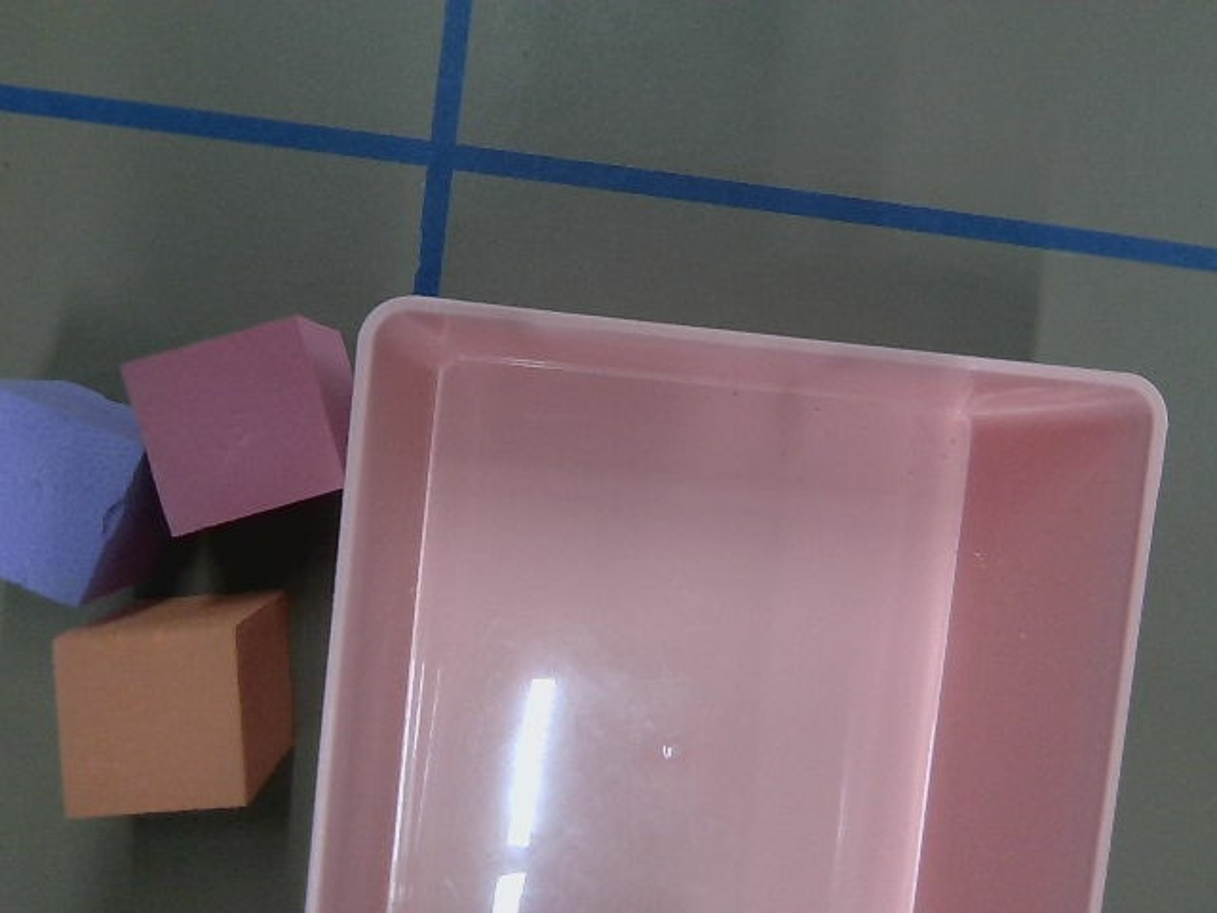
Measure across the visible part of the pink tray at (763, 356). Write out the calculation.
Real span ≈ 25.1 cm
Edges: (335, 602), (1132, 678)
Apparent span = √((1132 - 335)² + (678 - 602)²) = 801 px
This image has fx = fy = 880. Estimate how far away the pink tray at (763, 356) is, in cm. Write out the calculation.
Distance from the camera = focal length × real span / apparent span = 880 × 25.1 / 801 = 27.6 cm
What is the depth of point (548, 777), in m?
0.364
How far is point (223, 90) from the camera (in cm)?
34.3
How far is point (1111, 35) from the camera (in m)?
0.369
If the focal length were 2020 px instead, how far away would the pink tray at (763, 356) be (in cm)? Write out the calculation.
Distance from the camera = focal length × real span / apparent span = 2020 × 25.1 / 801 = 63.3 cm
